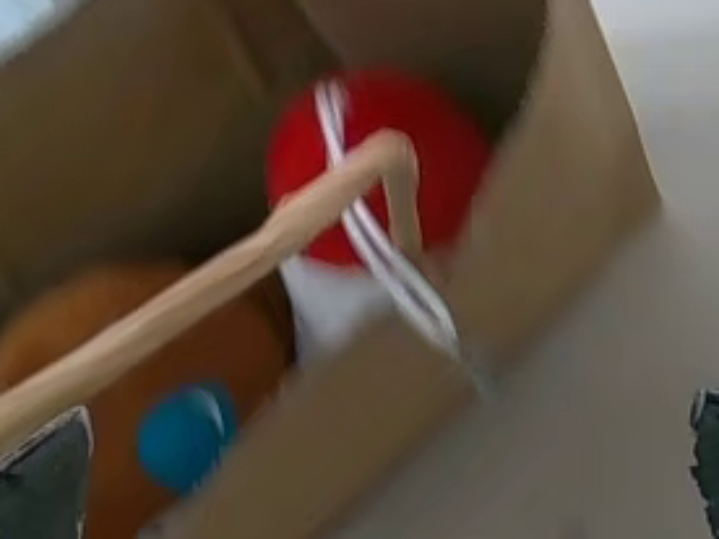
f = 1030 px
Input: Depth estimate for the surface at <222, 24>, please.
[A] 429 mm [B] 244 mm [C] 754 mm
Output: B
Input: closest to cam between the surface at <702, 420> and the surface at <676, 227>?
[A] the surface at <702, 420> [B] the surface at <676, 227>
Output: A
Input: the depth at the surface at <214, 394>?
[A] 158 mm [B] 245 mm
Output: B
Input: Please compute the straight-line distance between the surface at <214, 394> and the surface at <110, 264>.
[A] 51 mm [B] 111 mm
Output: A
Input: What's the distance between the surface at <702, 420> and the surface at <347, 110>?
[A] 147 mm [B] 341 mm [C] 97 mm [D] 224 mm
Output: A
